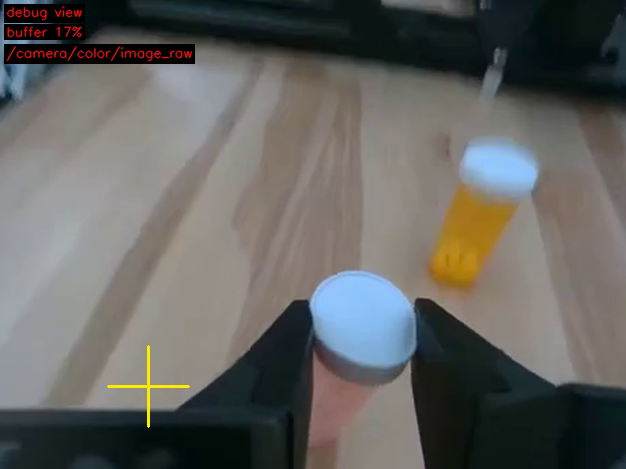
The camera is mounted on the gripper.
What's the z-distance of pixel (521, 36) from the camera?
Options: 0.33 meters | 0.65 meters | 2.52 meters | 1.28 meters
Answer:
0.33 meters
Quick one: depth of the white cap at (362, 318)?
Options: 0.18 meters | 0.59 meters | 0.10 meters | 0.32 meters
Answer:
0.10 meters
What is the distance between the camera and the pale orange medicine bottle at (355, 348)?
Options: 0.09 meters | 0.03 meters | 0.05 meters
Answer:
0.09 meters
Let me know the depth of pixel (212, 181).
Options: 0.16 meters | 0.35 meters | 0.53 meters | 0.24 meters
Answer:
0.24 meters
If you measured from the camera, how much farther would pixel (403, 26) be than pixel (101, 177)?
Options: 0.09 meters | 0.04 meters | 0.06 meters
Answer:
0.09 meters
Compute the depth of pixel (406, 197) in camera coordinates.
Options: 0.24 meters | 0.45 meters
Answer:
0.24 meters
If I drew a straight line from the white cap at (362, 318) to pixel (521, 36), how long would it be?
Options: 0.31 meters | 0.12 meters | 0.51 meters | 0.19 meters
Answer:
0.31 meters
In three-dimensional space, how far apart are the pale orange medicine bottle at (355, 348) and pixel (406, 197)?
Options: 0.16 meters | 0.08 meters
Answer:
0.16 meters
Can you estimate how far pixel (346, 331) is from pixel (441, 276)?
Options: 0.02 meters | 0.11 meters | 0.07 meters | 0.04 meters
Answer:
0.11 meters
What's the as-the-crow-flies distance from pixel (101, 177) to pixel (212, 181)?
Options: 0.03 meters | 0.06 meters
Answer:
0.06 meters
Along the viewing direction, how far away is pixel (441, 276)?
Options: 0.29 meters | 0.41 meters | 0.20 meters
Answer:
0.20 meters
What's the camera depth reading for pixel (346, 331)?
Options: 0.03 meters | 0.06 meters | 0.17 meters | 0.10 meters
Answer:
0.10 meters
